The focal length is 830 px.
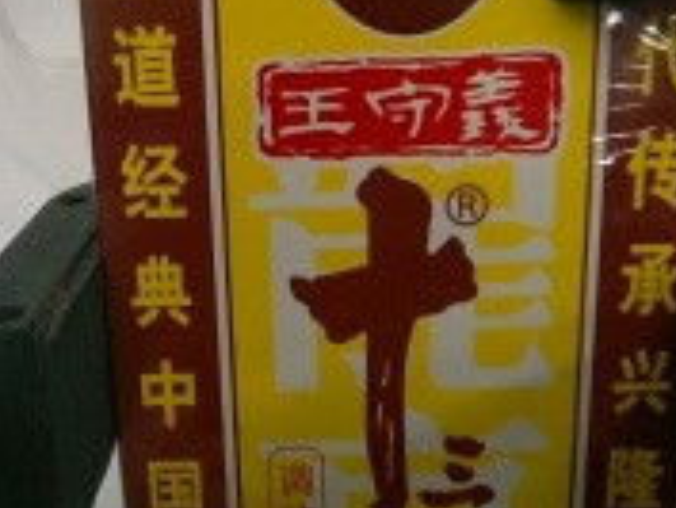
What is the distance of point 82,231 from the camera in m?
0.08

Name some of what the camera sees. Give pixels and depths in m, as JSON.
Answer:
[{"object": "box", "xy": [399, 307], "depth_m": 0.080}]

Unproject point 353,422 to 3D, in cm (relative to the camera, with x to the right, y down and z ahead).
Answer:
(0.1, 1.6, 8.4)

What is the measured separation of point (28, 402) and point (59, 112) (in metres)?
0.12

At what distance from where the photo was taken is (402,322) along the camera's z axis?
0.08 metres

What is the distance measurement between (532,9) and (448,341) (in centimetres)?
3.2

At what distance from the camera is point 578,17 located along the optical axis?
0.07 m

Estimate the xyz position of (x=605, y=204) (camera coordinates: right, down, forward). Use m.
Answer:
(0.025, -0.005, 0.078)

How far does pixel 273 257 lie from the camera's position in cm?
7.8

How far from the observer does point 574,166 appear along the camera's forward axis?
0.08 meters

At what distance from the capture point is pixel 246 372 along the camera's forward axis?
3.21 inches

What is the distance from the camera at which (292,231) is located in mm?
78

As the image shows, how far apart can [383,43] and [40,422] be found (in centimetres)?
4.3

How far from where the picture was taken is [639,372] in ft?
0.27

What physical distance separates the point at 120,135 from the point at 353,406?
0.03m
